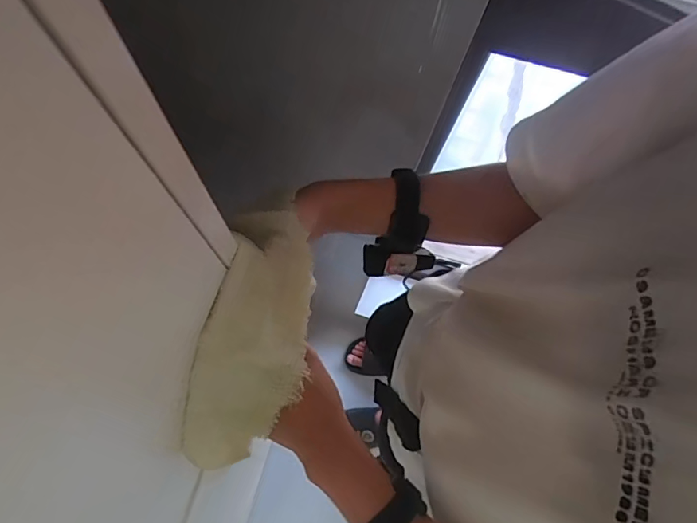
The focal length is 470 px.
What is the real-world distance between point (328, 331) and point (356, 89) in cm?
101.7

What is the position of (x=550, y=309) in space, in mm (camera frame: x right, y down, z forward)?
(125, 30, 296)

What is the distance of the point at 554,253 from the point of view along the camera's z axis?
1.017ft

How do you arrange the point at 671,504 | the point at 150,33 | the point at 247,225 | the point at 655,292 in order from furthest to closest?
the point at 150,33 → the point at 247,225 → the point at 655,292 → the point at 671,504

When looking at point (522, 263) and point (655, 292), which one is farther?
point (522, 263)

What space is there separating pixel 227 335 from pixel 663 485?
0.850 ft

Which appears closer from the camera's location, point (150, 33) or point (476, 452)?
point (476, 452)

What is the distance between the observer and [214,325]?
327 mm

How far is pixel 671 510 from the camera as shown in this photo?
0.636 ft

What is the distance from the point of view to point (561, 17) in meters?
0.48

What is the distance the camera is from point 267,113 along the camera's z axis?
55.2 cm

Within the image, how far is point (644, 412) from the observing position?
210 millimetres

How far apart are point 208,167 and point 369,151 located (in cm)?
20.8

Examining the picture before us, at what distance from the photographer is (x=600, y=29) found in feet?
1.60

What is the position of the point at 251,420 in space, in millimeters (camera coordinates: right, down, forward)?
(-82, 133, 390)

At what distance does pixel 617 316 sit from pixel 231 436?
0.984ft

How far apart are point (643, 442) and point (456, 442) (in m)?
0.17

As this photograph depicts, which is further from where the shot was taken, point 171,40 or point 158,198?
point 158,198

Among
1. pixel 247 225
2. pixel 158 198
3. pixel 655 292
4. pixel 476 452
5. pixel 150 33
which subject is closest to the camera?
pixel 655 292

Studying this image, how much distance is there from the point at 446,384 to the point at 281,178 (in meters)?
0.35

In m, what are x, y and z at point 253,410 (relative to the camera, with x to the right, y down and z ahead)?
(-0.079, 0.123, 0.383)

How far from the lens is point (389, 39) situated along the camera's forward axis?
467 millimetres

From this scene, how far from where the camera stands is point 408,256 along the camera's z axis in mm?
480
